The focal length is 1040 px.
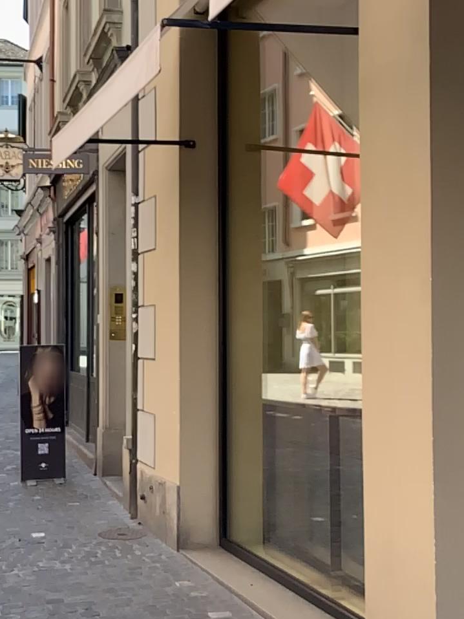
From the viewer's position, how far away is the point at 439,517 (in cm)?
354

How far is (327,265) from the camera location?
4.25 meters

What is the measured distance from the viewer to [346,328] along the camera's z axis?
4.17 m

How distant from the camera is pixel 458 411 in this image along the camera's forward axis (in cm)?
355

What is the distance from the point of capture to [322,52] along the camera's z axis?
4.24 metres

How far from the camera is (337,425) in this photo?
452 cm

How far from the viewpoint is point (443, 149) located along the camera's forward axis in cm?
357

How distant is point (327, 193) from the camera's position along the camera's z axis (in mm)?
4194
